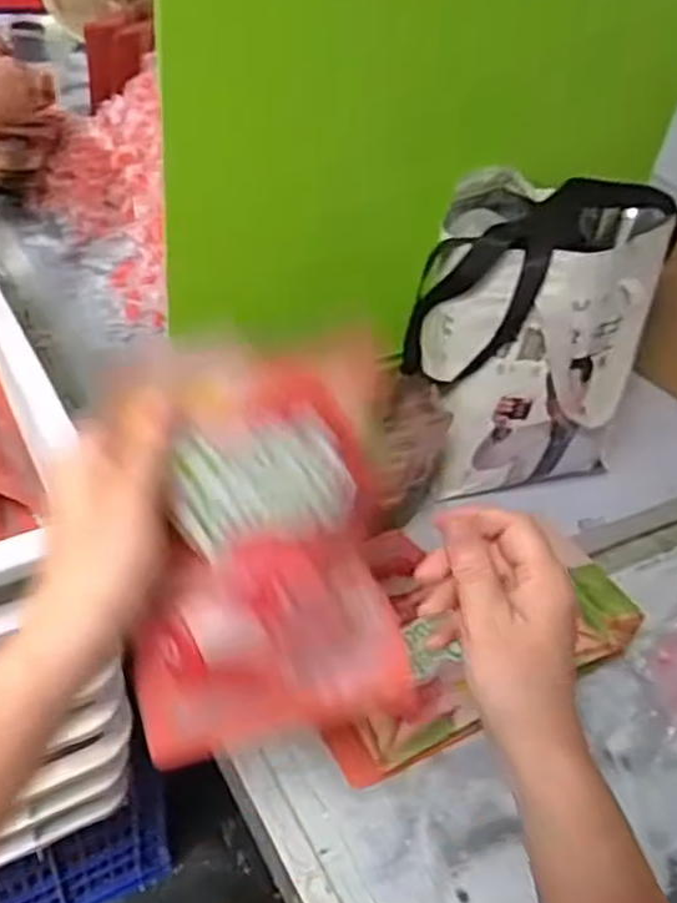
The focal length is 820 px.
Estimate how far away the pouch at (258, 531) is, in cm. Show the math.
Edges: (258, 353), (258, 739)
Actual span ~ 20.0 cm
Span in pixels = 739 - 353 = 386 px
Distance from the camera = focal length * actual span / span in pixels = 820 * 20.0 / 386 = 42.5 cm
